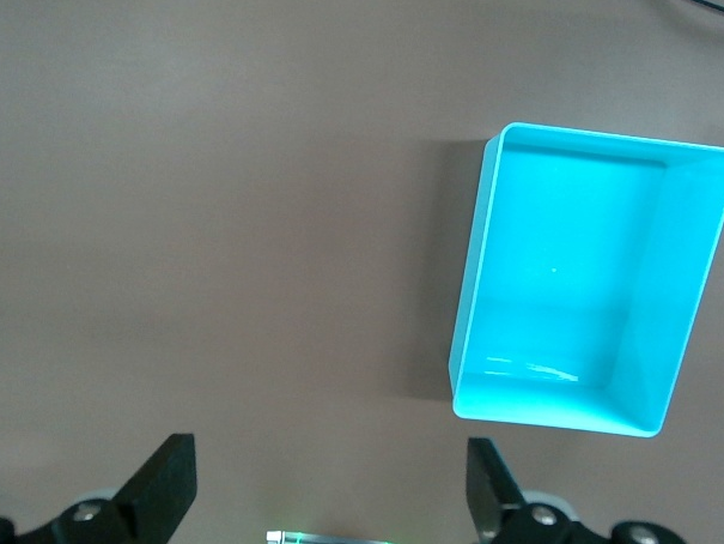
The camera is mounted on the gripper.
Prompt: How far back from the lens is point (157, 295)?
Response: Looks like 0.596 metres.

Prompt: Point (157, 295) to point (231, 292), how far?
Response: 0.097 metres or so.

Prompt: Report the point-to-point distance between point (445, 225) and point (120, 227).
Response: roughly 0.404 metres

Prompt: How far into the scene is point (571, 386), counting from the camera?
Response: Around 0.613 metres.

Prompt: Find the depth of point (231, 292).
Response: About 0.594 metres.

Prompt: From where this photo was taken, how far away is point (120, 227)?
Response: The depth is 0.577 metres.

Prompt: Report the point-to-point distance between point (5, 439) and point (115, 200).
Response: Around 0.389 metres, point to point.

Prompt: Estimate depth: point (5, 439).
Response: Roughly 0.650 metres.

